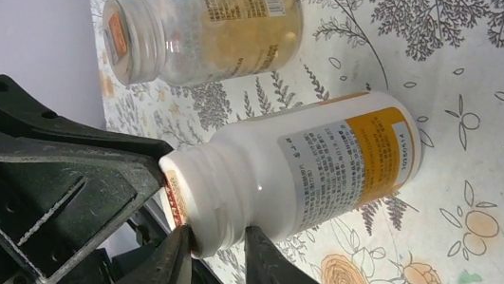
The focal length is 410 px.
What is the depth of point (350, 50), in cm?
19.6
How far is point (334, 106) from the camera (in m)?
0.17
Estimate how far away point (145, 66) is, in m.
0.19
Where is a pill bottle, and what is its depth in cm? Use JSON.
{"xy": [210, 30], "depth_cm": 19.2}
